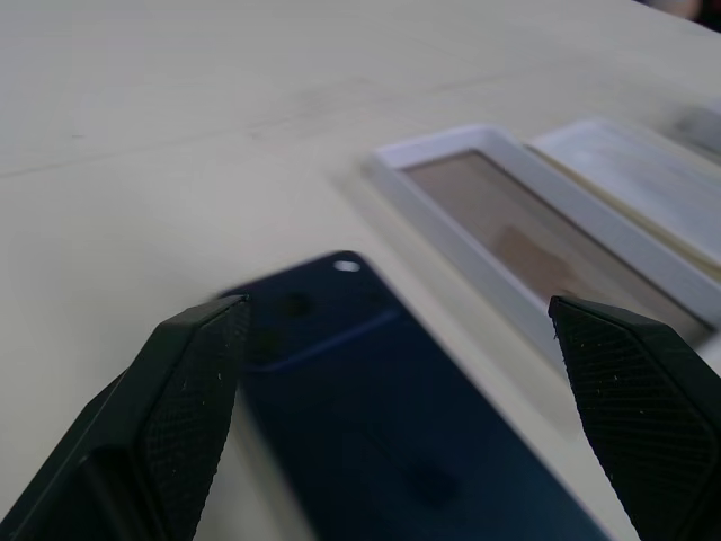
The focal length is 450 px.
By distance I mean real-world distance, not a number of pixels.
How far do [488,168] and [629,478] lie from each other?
0.708 feet

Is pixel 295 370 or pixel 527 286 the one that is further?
pixel 527 286

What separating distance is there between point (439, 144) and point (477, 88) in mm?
99

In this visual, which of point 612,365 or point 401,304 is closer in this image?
point 612,365

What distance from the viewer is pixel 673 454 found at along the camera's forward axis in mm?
63

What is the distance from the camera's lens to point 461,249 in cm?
20.9

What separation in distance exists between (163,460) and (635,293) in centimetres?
21.6

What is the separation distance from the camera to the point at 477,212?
0.235m

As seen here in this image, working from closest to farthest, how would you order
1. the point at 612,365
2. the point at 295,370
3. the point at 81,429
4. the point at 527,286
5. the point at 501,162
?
the point at 81,429 < the point at 612,365 < the point at 295,370 < the point at 527,286 < the point at 501,162

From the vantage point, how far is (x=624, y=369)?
7.5 centimetres

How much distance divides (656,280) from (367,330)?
5.97 inches

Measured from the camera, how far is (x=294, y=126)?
27.0 cm

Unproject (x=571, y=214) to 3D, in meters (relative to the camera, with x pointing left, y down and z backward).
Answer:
(-0.116, -0.032, -0.243)

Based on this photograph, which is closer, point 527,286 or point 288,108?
point 527,286

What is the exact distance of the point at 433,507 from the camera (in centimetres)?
12.6

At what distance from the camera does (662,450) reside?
65mm

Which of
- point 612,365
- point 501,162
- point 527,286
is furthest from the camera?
point 501,162

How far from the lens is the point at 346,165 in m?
0.250

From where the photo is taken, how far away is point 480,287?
0.198 meters

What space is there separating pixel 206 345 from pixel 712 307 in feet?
0.764

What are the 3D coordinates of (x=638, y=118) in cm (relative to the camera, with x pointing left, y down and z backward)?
(-21.0, -11.7, -33.3)

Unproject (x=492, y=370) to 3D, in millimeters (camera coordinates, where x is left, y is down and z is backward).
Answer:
(-50, 38, -169)

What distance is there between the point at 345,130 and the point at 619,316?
8.76 inches
